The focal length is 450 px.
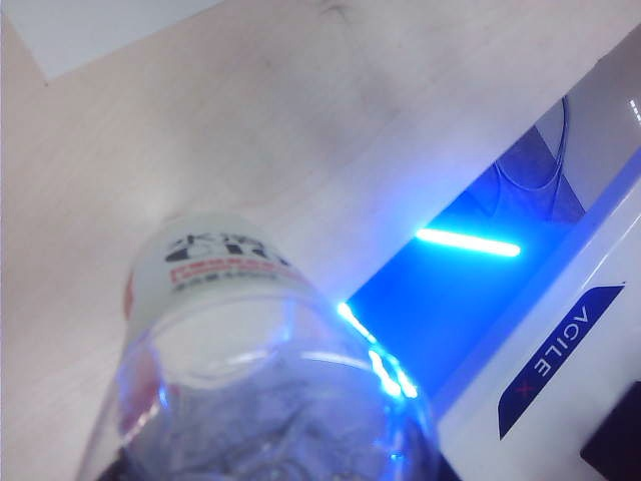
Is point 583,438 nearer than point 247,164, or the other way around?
point 247,164

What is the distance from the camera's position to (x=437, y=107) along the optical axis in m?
0.282

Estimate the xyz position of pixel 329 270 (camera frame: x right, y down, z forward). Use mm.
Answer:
(0, 18, 282)

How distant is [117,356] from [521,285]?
29.5 centimetres

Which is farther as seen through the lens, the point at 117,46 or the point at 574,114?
the point at 574,114

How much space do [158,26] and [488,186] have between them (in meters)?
0.982

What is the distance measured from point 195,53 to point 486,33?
175mm

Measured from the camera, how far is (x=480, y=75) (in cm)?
28.6

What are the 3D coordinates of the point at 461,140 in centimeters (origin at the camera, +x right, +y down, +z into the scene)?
(8.4, -6.5, 29.1)

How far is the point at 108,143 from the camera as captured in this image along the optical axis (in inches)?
9.14

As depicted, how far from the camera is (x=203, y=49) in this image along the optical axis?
0.776ft

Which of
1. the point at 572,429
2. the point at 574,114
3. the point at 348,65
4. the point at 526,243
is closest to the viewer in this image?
the point at 348,65

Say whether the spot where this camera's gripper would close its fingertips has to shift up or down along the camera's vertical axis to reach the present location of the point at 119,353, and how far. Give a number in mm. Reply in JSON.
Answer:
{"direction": "down", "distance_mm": 24}

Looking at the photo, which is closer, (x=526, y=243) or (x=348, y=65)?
(x=348, y=65)

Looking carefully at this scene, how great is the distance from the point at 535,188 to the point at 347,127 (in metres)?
1.010

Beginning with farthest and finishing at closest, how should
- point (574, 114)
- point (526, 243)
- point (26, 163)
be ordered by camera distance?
point (574, 114) > point (526, 243) > point (26, 163)

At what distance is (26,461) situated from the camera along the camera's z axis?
0.251m

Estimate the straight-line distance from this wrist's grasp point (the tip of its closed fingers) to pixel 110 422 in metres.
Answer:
0.211

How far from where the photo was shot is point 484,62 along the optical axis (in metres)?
0.285

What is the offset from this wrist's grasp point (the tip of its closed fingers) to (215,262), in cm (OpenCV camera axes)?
(-3.0, -3.1, 6.3)

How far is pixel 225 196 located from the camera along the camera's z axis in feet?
0.835

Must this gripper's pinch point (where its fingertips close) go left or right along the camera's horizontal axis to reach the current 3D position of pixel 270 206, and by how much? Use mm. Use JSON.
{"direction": "left", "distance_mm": 25}

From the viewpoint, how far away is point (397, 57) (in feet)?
0.879

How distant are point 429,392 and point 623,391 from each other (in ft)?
0.521

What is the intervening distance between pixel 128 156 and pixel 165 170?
19mm

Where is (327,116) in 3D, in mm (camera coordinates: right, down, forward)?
(-1, -72, 263)

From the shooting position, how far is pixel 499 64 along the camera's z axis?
0.947 feet
